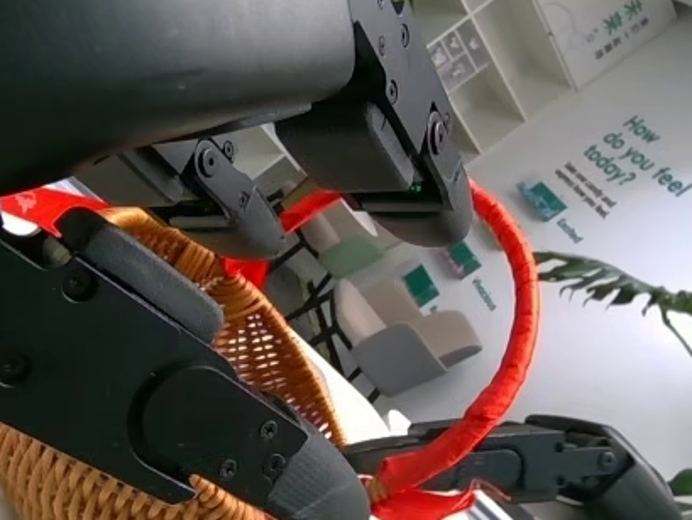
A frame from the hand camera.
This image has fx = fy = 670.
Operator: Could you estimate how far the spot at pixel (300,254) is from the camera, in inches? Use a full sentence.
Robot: The estimated depth of the spot at pixel (300,254) from the camera is 157.4 in.
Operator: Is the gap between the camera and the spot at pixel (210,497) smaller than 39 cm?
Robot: Yes.
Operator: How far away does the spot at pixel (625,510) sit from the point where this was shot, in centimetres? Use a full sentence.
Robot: The spot at pixel (625,510) is at a depth of 28.4 cm.
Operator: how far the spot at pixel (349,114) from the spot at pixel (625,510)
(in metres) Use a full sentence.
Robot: The spot at pixel (625,510) lies at a distance from the spot at pixel (349,114) of about 0.239 m.
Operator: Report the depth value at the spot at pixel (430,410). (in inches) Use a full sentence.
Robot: The distance from the camera to the spot at pixel (430,410) is 130.0 in.
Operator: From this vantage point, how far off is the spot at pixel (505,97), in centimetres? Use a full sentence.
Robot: The distance from the camera to the spot at pixel (505,97) is 403.5 cm.
